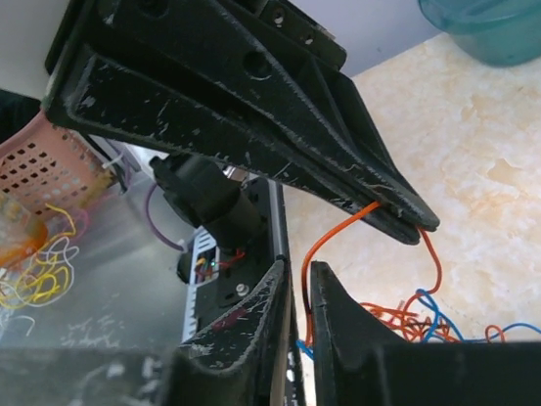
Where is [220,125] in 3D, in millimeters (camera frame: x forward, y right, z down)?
(137, -15, -25)

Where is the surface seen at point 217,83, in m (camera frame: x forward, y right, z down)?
(0.130, -0.016, -0.036)

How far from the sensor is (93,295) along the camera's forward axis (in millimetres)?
614

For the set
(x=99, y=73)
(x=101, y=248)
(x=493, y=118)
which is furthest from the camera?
(x=101, y=248)

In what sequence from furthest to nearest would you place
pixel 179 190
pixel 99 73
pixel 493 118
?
1. pixel 493 118
2. pixel 179 190
3. pixel 99 73

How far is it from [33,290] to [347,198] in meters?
0.695

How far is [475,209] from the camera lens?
0.393 m

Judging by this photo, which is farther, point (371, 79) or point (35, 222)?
point (35, 222)

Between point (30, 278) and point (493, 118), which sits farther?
point (30, 278)

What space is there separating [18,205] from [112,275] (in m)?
0.277

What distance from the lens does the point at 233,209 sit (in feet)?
1.576

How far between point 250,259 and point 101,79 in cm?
38.8

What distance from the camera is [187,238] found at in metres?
0.600

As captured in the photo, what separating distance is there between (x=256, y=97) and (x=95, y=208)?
2.427 feet

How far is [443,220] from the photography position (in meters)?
0.405

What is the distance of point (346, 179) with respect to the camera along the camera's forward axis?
139mm

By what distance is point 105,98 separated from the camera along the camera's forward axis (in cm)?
12.7

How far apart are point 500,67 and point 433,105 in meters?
0.094

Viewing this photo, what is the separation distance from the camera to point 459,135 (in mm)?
471

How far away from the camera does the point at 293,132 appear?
135 millimetres

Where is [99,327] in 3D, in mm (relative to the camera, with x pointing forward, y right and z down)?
(560, -217, 159)

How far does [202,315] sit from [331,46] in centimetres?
37.3

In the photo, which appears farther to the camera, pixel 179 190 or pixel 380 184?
pixel 179 190
